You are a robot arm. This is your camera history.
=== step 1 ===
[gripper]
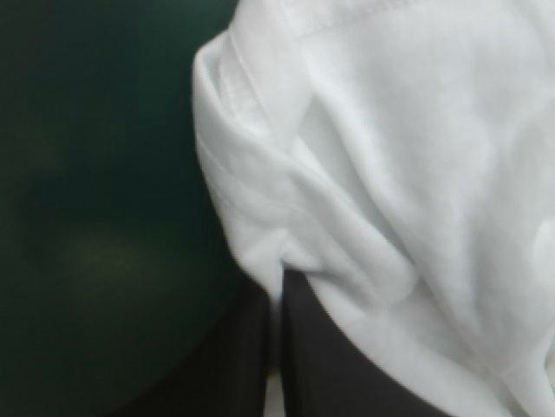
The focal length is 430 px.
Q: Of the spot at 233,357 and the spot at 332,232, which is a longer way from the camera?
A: the spot at 332,232
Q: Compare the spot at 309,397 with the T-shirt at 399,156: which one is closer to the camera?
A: the spot at 309,397
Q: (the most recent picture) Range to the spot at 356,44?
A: ~9.8 centimetres
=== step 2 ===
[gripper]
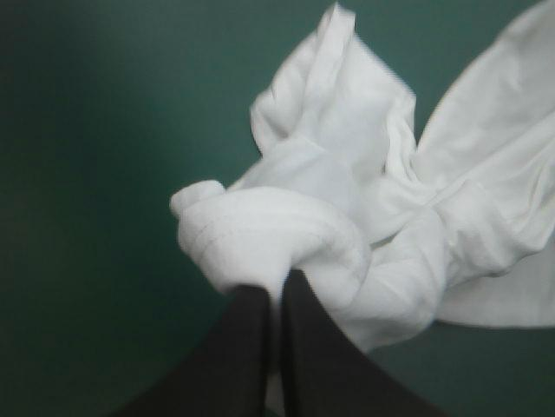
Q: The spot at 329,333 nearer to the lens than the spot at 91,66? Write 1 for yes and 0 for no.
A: 1
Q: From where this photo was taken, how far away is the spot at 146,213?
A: ~41.8 centimetres
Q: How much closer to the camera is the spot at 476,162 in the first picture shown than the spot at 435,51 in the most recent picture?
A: 32.6 centimetres
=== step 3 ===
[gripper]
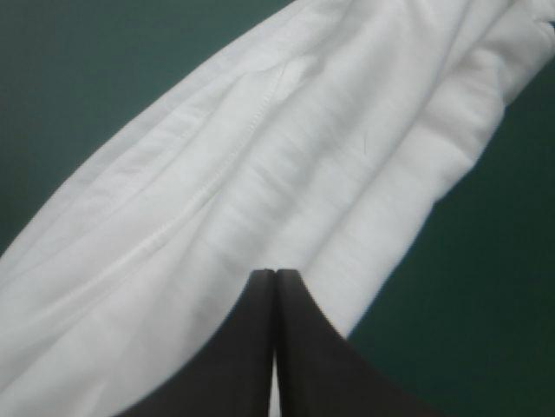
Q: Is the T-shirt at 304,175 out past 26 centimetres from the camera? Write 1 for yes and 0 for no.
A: 0
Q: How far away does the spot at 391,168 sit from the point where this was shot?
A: ~20.9 centimetres
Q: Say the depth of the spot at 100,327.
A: ~16.9 centimetres
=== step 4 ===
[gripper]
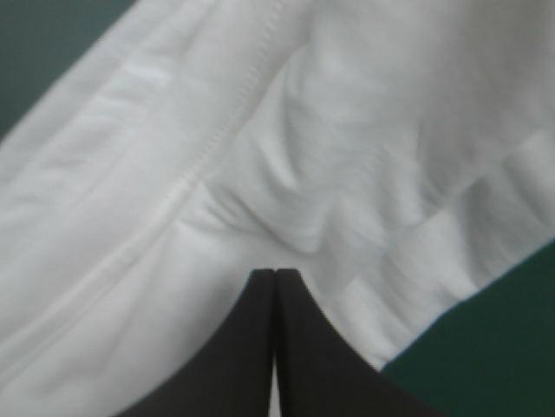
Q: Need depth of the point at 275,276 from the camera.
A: ~11.0 centimetres
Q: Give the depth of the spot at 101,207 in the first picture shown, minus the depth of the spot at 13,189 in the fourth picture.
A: -3.1 centimetres
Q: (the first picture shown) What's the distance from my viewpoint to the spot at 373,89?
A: ~10.1 centimetres
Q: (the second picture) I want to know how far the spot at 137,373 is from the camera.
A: ~38.1 centimetres
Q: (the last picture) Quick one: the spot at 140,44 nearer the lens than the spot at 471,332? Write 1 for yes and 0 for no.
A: 1
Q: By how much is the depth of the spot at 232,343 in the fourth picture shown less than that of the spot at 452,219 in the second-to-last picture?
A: 13.9 centimetres
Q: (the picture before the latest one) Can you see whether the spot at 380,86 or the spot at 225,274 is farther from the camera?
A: the spot at 380,86
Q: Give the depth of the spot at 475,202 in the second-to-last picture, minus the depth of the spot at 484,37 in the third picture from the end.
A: -21.0 centimetres
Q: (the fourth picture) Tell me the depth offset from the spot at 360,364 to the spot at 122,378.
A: ~6.0 centimetres
